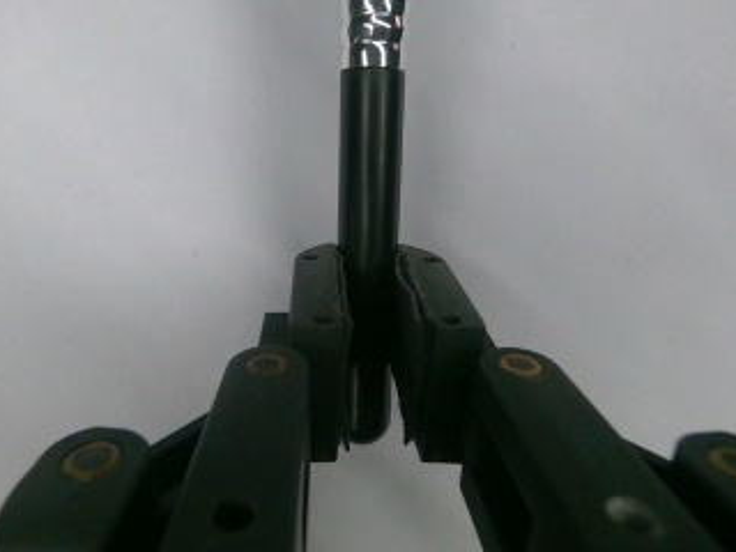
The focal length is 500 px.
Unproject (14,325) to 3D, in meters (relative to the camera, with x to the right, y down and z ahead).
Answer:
(-0.090, 0.013, 0.119)

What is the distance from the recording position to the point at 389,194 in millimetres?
84

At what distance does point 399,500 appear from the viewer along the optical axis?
13.7 cm

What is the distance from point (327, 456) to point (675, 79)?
137mm

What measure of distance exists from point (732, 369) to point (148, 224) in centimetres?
16.5

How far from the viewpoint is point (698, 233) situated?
0.145 m

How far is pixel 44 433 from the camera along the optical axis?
0.399 feet

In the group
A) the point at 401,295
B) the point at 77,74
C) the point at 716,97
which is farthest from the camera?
the point at 716,97

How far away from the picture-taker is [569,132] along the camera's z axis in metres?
0.138

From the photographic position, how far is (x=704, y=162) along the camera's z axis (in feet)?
0.472

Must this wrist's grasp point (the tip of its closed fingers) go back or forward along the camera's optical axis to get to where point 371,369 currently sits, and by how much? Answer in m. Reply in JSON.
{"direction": "back", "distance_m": 0.022}

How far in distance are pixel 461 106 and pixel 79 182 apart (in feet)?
0.328

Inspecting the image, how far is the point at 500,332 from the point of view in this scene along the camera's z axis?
0.452 feet

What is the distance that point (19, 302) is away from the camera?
0.119 m

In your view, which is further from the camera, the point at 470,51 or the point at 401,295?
the point at 470,51

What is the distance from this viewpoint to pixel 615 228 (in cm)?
14.1

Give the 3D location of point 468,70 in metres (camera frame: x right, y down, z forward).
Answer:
(0.026, -0.054, 0.133)

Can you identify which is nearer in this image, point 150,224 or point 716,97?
point 150,224

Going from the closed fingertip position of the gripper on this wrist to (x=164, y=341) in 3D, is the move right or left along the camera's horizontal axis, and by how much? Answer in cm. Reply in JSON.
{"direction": "left", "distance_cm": 5.2}

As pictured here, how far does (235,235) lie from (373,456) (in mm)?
69

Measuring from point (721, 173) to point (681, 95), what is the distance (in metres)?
0.024

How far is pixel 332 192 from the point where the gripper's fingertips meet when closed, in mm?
34

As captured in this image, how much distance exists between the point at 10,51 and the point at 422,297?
120 mm

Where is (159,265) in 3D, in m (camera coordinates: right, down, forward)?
(-0.053, -0.003, 0.124)

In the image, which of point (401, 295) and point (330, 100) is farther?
point (330, 100)

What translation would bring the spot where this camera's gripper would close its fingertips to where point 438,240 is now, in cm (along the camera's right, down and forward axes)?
(1.9, -1.6, 2.1)

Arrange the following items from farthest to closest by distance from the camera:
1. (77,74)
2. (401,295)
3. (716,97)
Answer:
(716,97) → (77,74) → (401,295)
